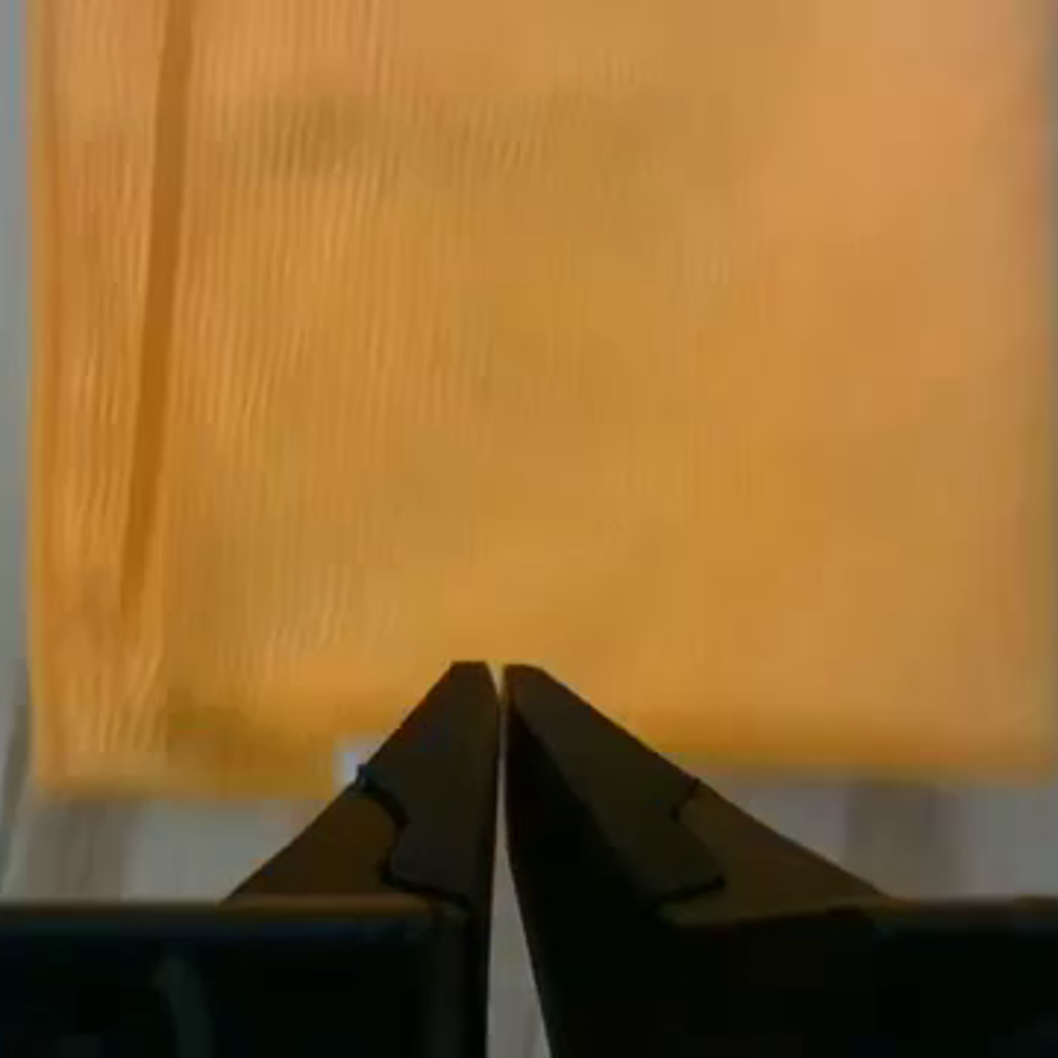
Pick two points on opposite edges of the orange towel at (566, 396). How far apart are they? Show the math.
True size ~ 15.8 cm
Opposite edges: (36, 396), (1053, 396)
Apparent size = 1053 - 36 = 1017 px
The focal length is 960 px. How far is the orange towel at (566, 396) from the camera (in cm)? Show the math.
Depth = focal length * true size / apparent size = 960 * 15.8 / 1017 = 14.9 cm
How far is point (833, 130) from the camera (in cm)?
14.8
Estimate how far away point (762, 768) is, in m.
0.145
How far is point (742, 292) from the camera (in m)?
0.147
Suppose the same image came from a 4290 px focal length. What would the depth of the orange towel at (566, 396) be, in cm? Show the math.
Depth = focal length * true size / apparent size = 4290 * 15.8 / 1017 = 66.6 cm
